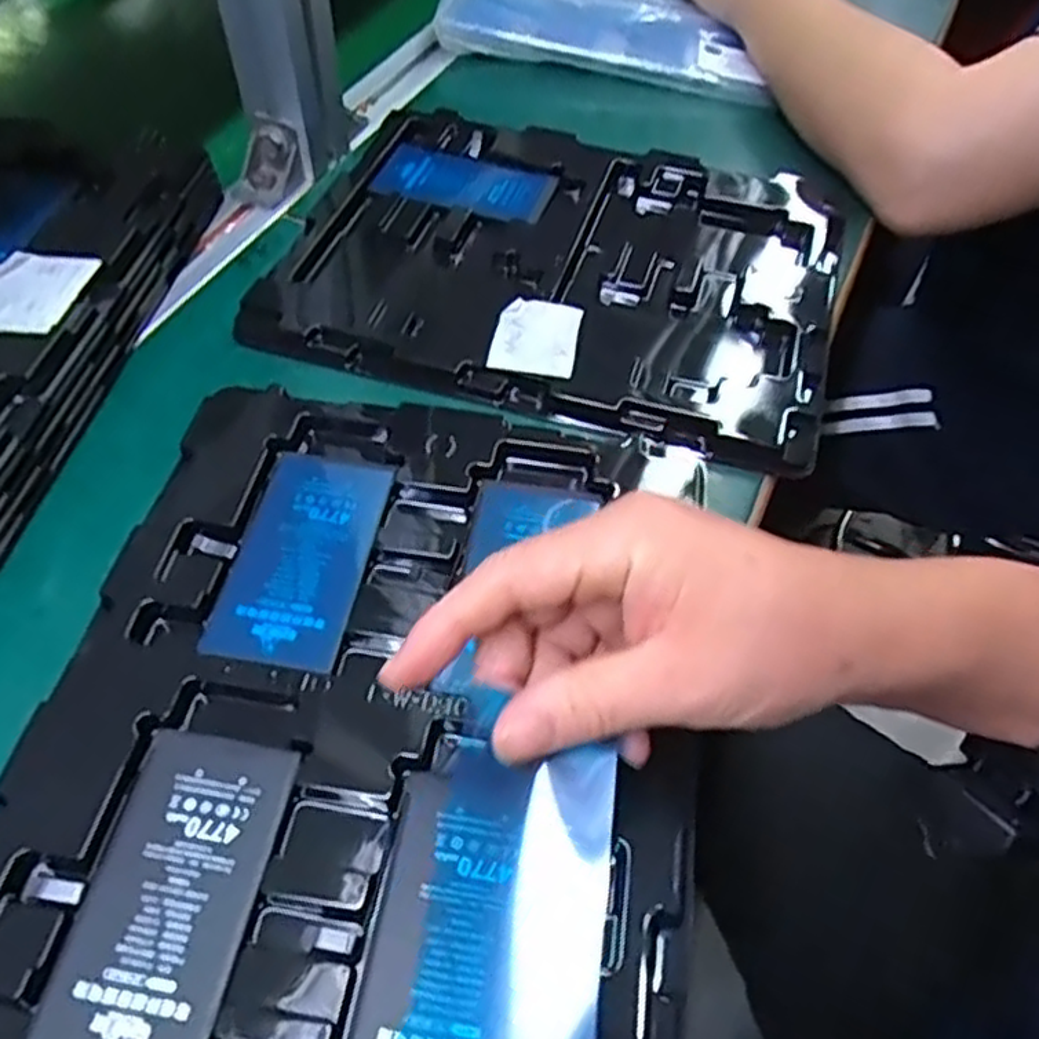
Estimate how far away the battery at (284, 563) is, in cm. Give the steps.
Edge pixels: (332, 459), (264, 664)
Physical span ≈ 8.4 cm
Span in pixels = √((332 − 264)² + (664 − 459)²) = 216 px
Focal length ≈ 860 px
Depth = focal length × physical span / span in pixels = 860 × 8.4 / 216 = 33.4 cm
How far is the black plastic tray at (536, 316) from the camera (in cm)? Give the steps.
Edge pixels: (248, 290), (820, 432)
Physical span ≈ 31.0 cm
Span in pixels = √((820 − 248)² + (432 − 290)²) = 589 px
Depth = focal length × physical span / span in pixels = 860 × 31.0 / 589 = 45.3 cm
